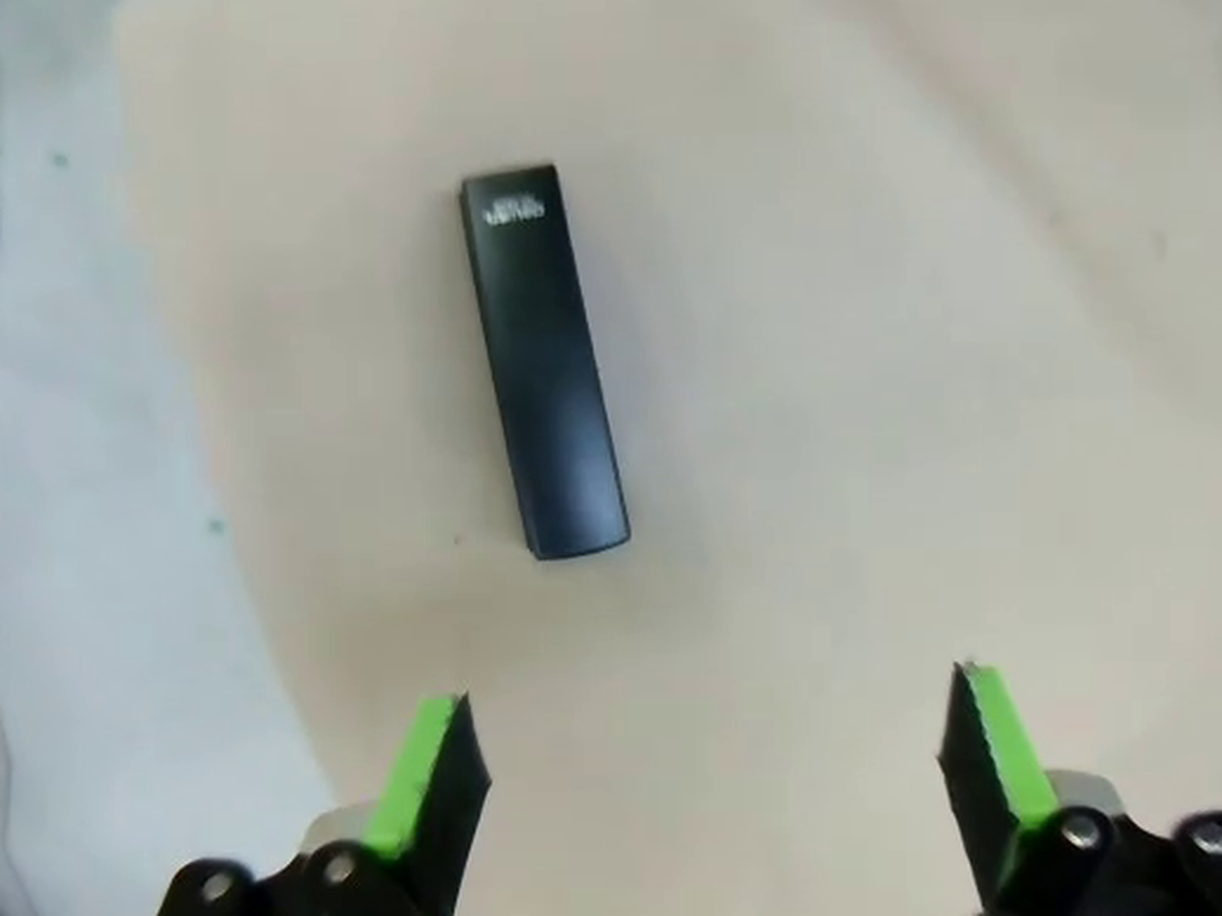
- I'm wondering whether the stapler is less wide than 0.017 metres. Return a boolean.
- false
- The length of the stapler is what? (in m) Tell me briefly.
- Approximately 0.110 metres.
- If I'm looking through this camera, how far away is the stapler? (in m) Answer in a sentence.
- That's 0.230 metres.
